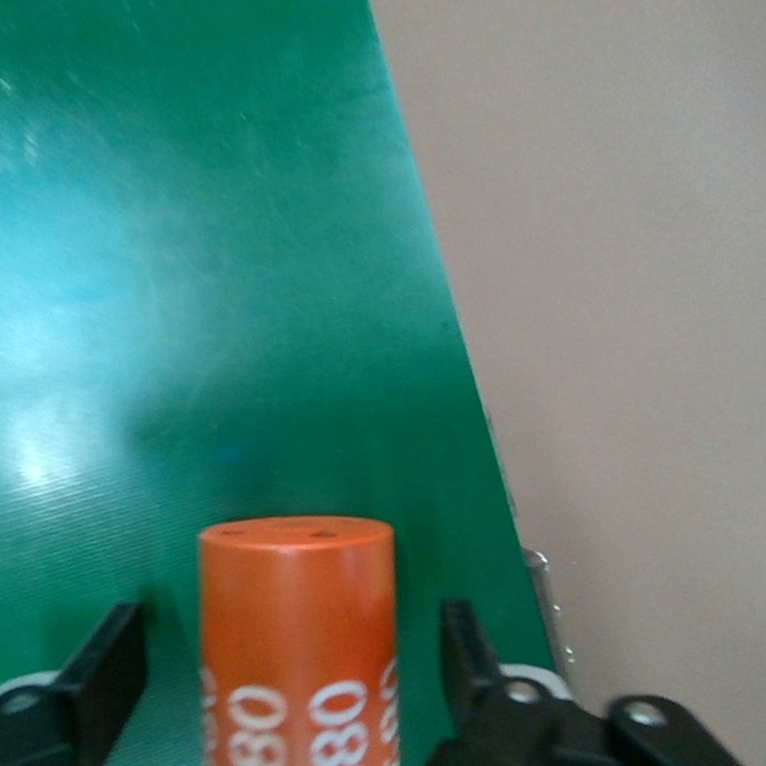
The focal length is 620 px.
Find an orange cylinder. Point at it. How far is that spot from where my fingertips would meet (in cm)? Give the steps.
Where the fingertips would meet: pixel (295, 623), depth: about 16.4 cm
Orange cylinder: pixel (296, 639), depth: about 11.8 cm
Forward = object depth - fingertip depth = 11.8 - 16.4 = -4.6 cm
Right of the fingertips: about 0.3 cm
Down from the fingertips: about -1.5 cm
Straight-line distance = sqrt(forward^2 + right^2 + down^2) = sqrt((-4.6)^2 + 0.3^2 + (-1.5)^2) = 4.8 cm
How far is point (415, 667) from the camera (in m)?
0.17
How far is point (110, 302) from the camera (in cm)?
16.4
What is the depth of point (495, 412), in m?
0.25
